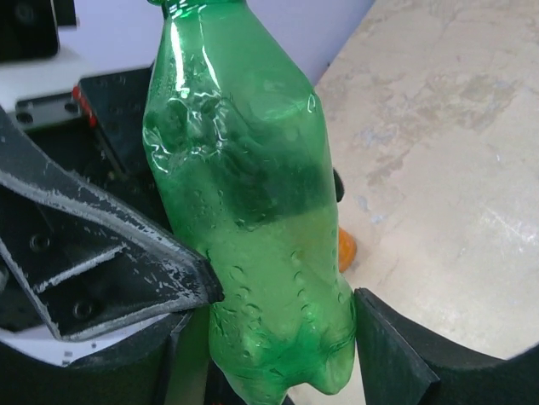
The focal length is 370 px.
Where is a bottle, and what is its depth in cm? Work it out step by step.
Location: (255, 196)
Endpoints: (166, 212), (333, 184)
Span in the image = √((333 - 166)² + (212 - 184)²) = 169 px
True span ≈ 5.3 cm
Depth = focal length · true span / span in the image = 370 · 5.3 / 169 = 11.6 cm
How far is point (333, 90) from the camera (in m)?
0.703
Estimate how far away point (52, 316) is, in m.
0.133
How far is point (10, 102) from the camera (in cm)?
16.0
